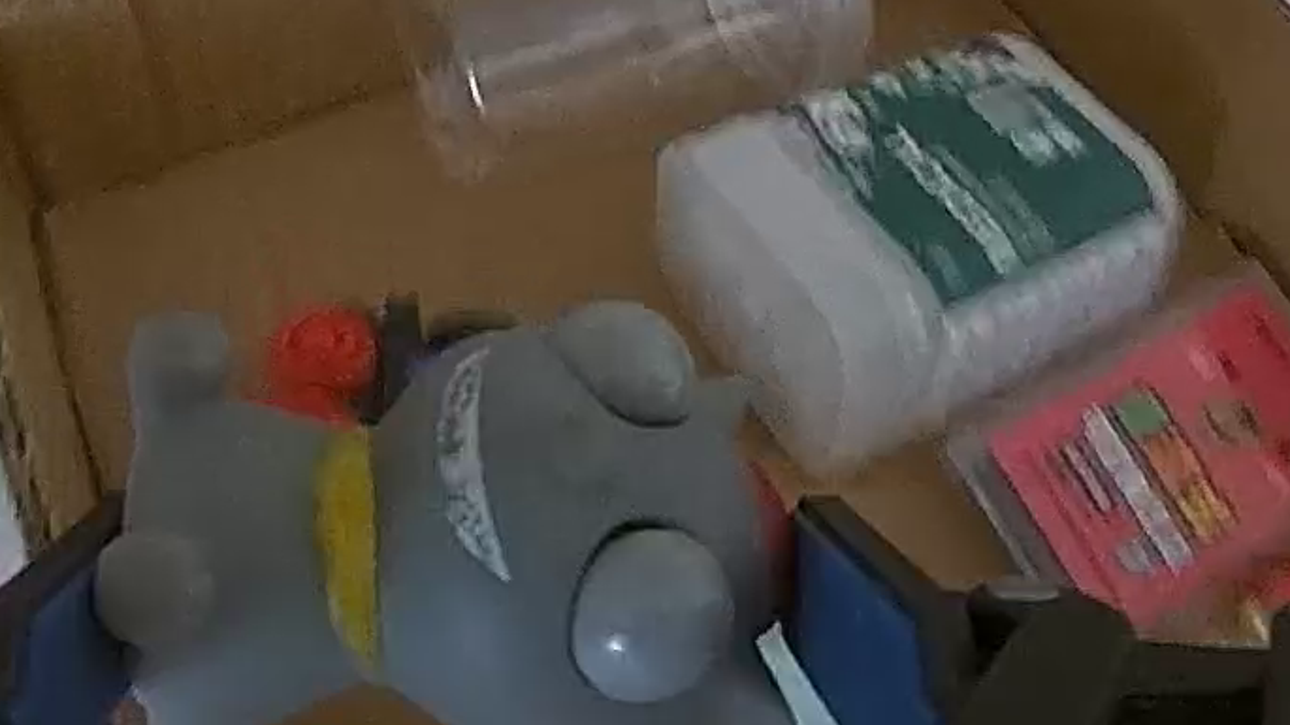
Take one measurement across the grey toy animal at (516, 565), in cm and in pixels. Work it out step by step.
Actual span ~ 6.6 cm
Endpoints: (96, 578), (786, 557)
Apparent span = sqrt((786 - 96)**2 + (578 - 557)**2) = 690 px
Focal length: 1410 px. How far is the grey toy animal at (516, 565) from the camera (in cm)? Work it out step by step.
Distance from the camera = focal length * actual span / apparent span = 1410 * 6.6 / 690 = 13.5 cm
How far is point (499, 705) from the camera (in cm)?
12.6
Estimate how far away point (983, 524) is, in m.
0.24
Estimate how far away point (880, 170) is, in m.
0.24
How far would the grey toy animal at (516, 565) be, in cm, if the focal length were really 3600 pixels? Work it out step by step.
Distance from the camera = focal length * actual span / apparent span = 3600 * 6.6 / 690 = 34.4 cm
